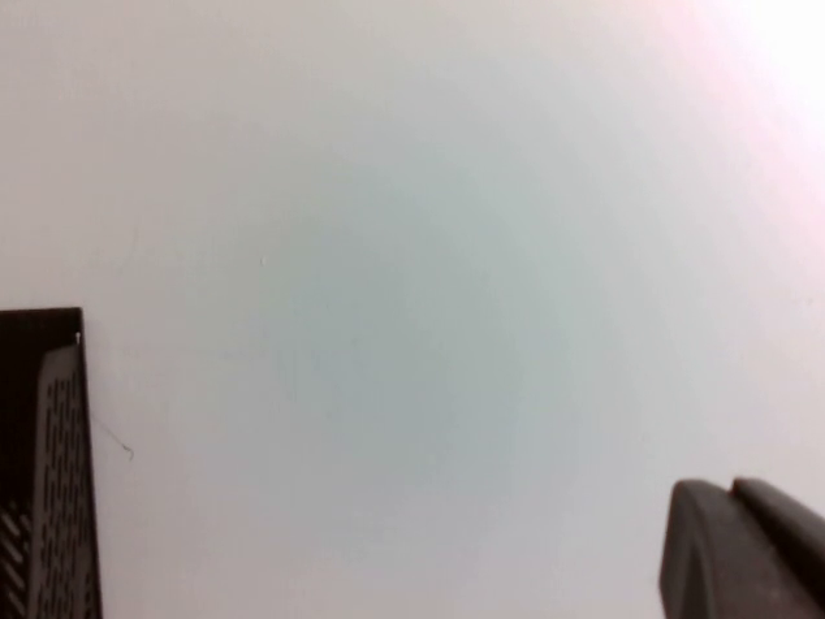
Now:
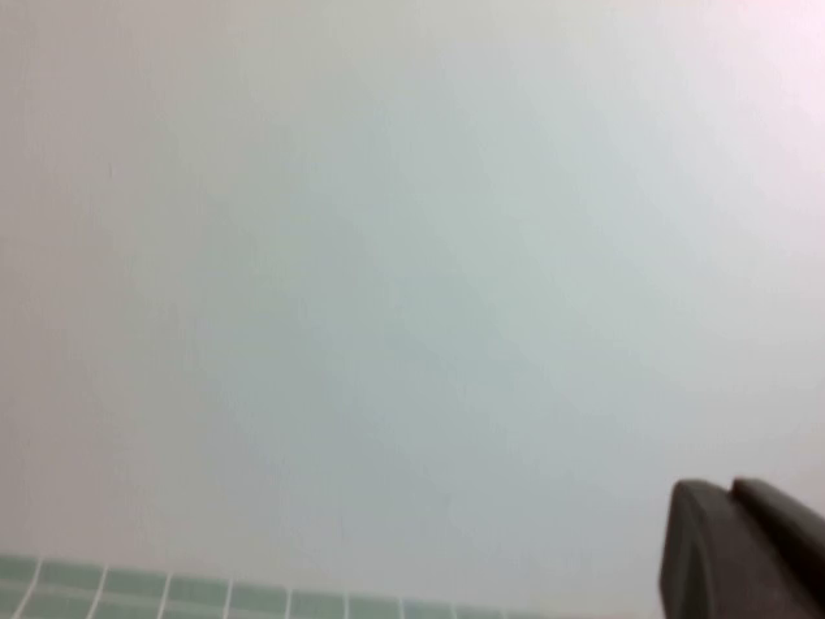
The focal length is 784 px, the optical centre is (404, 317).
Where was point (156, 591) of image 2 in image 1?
out of view
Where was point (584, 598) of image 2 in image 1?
out of view
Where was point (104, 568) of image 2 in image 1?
out of view
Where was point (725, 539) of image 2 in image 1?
on the gripper
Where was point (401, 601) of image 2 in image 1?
out of view
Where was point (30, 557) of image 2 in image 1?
out of view
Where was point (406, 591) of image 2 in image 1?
out of view
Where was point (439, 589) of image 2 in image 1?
out of view
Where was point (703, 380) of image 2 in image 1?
out of view
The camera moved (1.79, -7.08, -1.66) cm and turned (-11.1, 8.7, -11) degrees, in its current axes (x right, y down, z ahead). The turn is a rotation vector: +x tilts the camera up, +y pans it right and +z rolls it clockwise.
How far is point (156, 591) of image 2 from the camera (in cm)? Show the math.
Same point in image 1: out of view, so can't triangulate
Depth by eye ≈ 55.3 cm
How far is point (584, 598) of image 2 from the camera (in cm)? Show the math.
Same point in image 1: out of view, so can't triangulate
Depth by eye ≈ 63.0 cm
